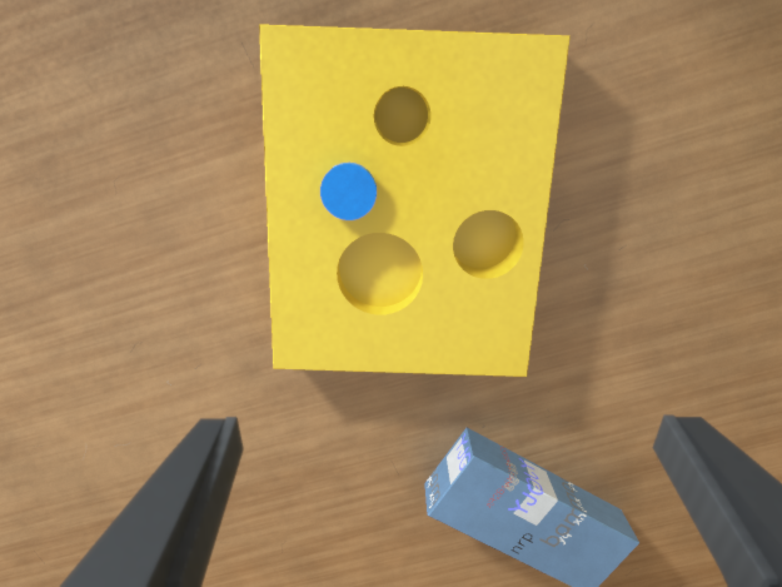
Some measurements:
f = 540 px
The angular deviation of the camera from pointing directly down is 19°.
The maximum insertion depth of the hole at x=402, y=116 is 25 millimetres.
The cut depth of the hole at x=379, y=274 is 12 millimetres.
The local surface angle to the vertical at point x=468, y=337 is 90°.
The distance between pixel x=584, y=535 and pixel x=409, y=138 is 259 millimetres.
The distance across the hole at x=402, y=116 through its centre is 27 millimetres.
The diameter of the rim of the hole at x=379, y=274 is 45 millimetres.
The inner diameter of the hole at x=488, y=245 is 36 millimetres.
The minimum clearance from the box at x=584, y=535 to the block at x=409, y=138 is 51 millimetres.
